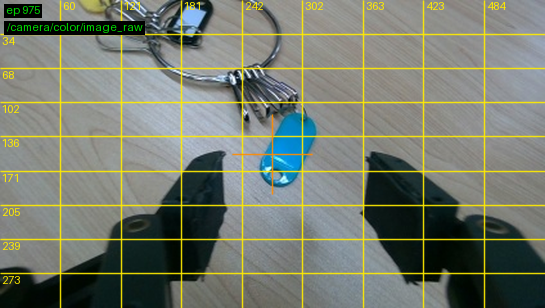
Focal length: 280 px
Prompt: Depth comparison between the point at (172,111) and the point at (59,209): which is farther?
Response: point at (172,111)

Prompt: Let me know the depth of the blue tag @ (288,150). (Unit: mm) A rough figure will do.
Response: 159

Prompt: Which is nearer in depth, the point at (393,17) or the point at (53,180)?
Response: point at (53,180)

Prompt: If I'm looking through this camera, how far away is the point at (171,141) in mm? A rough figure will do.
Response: 158

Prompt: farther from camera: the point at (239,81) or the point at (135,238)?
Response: point at (239,81)

